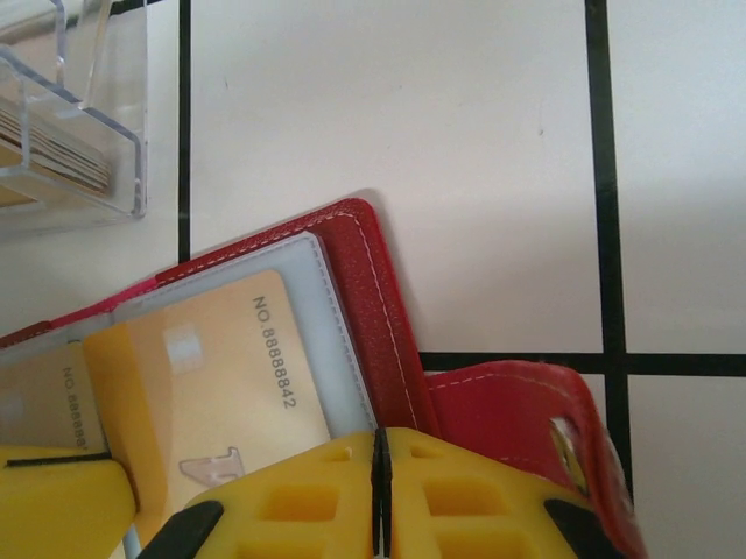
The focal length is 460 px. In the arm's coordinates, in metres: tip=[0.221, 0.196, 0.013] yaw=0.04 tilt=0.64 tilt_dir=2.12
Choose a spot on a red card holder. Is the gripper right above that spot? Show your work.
Red card holder: pixel (345, 226)
Where the gripper would land: (392, 446)
Offset right in the picture ≈ -0.008 m
Offset up in the picture ≈ 0.047 m
Picture right, in the arm's axes = (cos(yaw), sin(yaw)) = (cos(0.04), sin(0.04)) = (0.999, 0.040)
Picture up, in the arm's axes = (-sin(yaw), cos(yaw)) = (-0.040, 0.999)
Move = offset right × picture right + offset up × picture up = -0.008 × (0.999, 0.040) + 0.047 × (-0.040, 0.999) = (-0.010, 0.047) m
Goal = tip + move = (0.221, 0.196) + (-0.010, 0.047) = (0.211, 0.243) m
Distance to move = √((-0.010)² + 0.047²) = 0.048 m
Lined up (within 0.02 m)? 0.048 ≥ 0.02, so no
